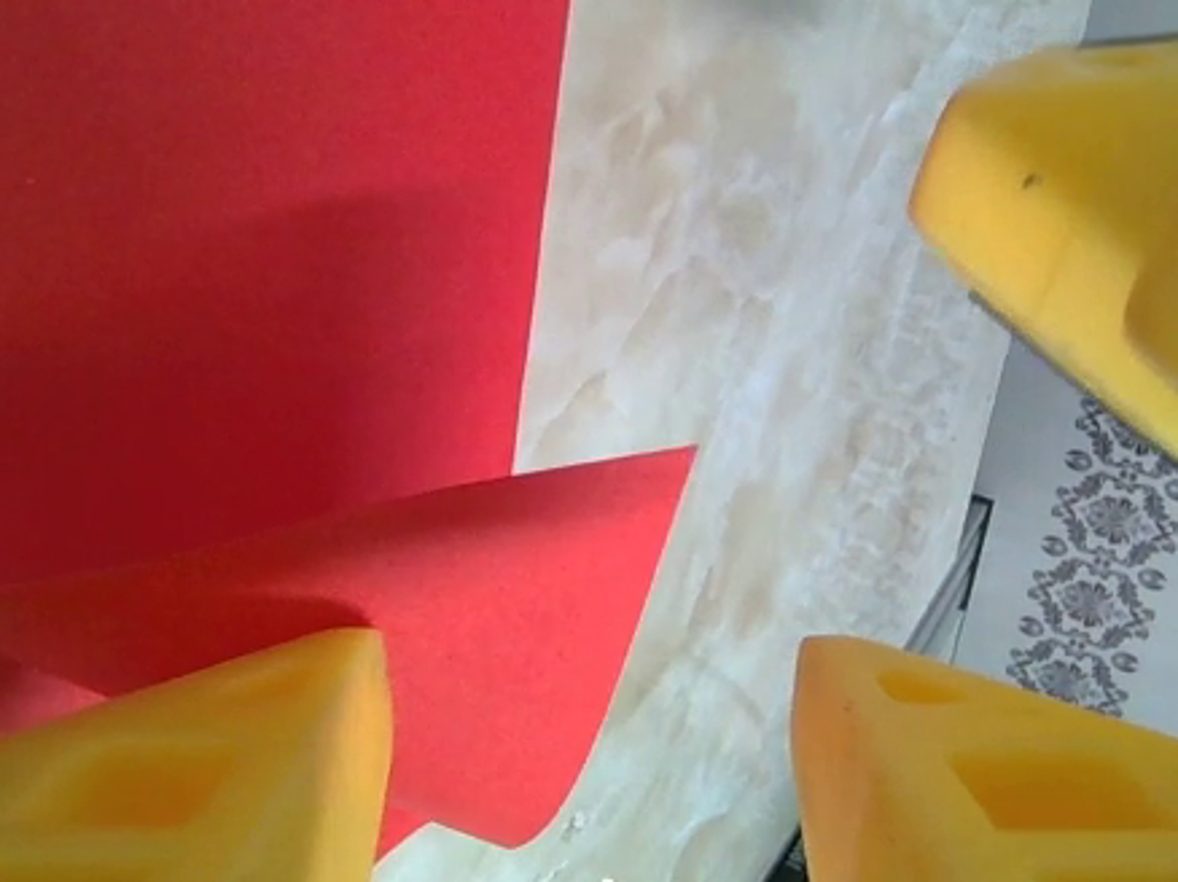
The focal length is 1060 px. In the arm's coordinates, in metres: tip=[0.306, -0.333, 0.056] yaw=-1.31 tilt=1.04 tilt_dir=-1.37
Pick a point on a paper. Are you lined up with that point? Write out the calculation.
Paper: pixel (523, 587)
Spot straight below the gripper: (467, 624)
Offset right in the image ~ 0.005 m
Offset up in the image ~ 0.001 m
Image right, in the arm's axes = (cos(yaw), sin(yaw)) = (cos(-1.31), sin(-1.31)) = (0.258, -0.966)
Image up, in the arm's axes = (-sin(yaw), cos(yaw)) = (0.966, 0.258)
Move = offset right * image right + offset up * image up = 0.005 * (0.258, -0.966) + 0.001 * (0.966, 0.258) = (0.002, -0.005) m
Goal = tip + move = (0.306, -0.333) + (0.002, -0.005) = (0.308, -0.338) m
Distance to move = sqrt(0.002**2 + (-0.005)**2) = 0.005 m
Lined up (within 0.02 m)? 0.005 < 0.02, so yes
